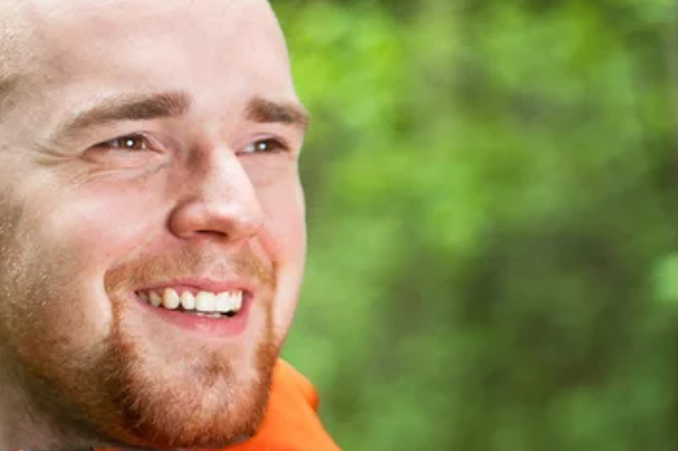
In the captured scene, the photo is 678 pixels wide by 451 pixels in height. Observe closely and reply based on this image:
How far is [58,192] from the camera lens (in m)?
1.68

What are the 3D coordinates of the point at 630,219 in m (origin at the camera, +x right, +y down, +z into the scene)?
(2.48, -0.05, 9.84)

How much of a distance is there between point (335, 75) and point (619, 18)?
5.64 feet

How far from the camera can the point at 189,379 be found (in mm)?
1660

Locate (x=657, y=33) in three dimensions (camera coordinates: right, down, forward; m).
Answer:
(1.87, -1.13, 6.83)

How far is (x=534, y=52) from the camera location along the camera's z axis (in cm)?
840

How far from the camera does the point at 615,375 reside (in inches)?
409

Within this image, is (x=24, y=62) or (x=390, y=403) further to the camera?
(x=390, y=403)

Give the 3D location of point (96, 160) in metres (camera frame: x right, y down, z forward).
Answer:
(-0.34, -0.09, 1.67)

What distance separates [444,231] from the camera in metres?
7.89

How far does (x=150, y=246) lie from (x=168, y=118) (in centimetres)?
18

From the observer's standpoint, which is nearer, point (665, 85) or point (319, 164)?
point (665, 85)

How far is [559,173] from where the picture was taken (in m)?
9.61

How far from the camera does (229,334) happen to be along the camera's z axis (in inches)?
66.7

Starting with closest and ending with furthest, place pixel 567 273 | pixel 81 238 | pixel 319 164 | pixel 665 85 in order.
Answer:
pixel 81 238 < pixel 665 85 < pixel 319 164 < pixel 567 273

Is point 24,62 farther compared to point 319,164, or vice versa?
point 319,164

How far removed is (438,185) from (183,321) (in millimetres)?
6325

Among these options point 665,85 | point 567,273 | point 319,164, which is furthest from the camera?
point 567,273

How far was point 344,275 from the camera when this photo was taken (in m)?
9.43

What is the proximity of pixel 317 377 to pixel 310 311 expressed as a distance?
5.71ft

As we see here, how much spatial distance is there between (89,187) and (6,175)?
0.16 meters

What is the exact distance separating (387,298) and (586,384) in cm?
210

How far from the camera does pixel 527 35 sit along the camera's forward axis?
8177 mm
